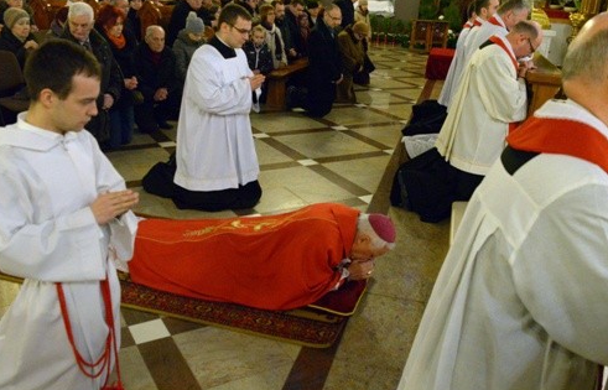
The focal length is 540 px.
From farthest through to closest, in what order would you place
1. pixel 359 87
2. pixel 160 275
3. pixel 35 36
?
pixel 359 87, pixel 35 36, pixel 160 275

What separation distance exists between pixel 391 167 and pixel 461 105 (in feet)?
5.08

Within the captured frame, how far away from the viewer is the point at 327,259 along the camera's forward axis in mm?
2955

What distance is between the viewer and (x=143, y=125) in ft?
22.4

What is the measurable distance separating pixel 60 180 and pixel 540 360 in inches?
68.2

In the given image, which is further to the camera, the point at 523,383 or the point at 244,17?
the point at 244,17

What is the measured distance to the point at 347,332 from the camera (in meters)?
3.00

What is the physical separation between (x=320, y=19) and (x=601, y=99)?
7.31 meters

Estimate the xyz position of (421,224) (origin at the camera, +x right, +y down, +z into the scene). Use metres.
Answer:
(0.98, 0.25, 4.48)

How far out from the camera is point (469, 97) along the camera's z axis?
4351mm

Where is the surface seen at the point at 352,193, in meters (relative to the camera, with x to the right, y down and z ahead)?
(0.45, -0.01, 5.04)

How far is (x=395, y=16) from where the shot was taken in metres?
17.9

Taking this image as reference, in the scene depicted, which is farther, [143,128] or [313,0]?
[313,0]

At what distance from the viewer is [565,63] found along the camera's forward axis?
53.1 inches

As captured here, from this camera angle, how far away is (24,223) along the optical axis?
6.44ft

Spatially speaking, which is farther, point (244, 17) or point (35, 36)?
point (35, 36)

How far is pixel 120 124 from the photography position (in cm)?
615

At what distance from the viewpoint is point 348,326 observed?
3054 mm

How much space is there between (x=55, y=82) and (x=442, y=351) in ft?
5.25

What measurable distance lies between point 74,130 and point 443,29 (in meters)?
15.6

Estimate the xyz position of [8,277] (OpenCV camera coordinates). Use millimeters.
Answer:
(-1817, 509, 3375)

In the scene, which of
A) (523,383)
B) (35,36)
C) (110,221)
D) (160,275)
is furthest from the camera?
(35,36)

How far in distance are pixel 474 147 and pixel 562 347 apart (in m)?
3.22
